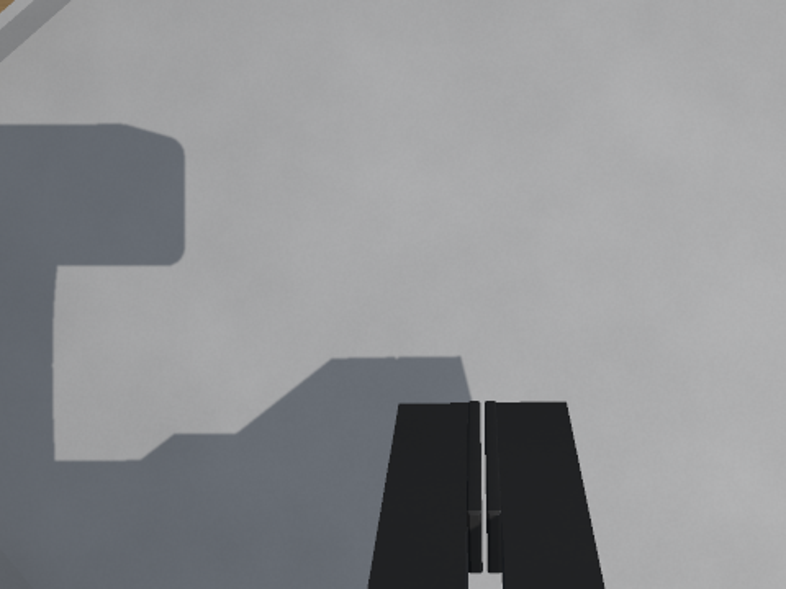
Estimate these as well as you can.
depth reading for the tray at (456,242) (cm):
18.1
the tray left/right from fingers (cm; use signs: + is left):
0.7
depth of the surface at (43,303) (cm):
18.4
